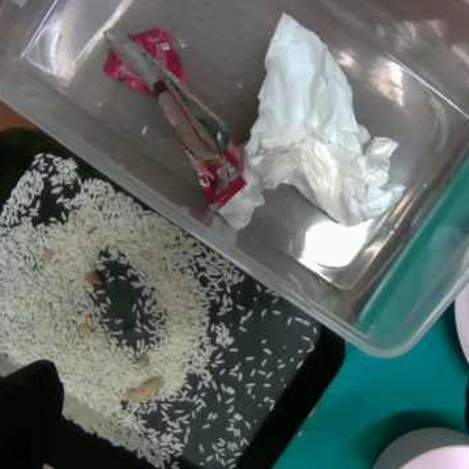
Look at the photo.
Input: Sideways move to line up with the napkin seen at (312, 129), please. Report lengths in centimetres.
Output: right 2.8cm
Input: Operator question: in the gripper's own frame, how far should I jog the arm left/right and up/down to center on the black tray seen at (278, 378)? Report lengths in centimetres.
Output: right 0.9cm / down 16.7cm
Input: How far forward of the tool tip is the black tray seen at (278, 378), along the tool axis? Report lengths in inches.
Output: about 6.7in
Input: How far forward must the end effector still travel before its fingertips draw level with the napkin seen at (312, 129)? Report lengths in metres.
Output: about 0.191m
